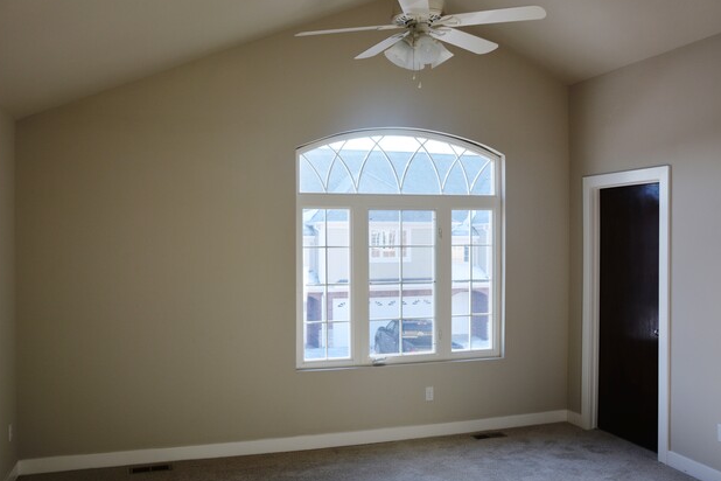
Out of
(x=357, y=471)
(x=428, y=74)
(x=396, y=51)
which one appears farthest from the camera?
(x=428, y=74)

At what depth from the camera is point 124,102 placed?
4511mm

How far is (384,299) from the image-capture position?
5.18 meters

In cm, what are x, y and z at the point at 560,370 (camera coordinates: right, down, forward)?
(173, 112, 554)

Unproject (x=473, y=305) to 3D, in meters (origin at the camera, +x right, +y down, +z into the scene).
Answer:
(0.95, 0.55, 5.41)

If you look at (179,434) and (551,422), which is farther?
(551,422)

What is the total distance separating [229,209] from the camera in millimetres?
4703

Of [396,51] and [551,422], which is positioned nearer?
[396,51]

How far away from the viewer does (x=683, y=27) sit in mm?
4152

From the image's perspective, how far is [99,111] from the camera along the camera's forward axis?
4.47 metres

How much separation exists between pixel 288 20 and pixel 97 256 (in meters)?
2.12

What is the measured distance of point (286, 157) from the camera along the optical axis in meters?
4.83

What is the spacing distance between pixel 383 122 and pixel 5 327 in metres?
3.00

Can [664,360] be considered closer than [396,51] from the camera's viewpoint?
No

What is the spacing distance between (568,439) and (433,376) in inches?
45.5

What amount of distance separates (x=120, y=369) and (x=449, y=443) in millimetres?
2502

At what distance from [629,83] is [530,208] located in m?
1.24

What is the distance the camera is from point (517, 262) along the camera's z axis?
5.42 meters

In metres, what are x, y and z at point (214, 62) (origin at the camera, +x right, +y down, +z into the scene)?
(-1.07, -1.29, 4.67)

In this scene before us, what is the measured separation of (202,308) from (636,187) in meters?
3.38

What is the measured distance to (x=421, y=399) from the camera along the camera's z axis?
5.15 metres

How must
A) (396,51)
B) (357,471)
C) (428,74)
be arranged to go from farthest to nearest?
1. (428,74)
2. (357,471)
3. (396,51)

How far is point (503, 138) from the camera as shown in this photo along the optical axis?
536 cm
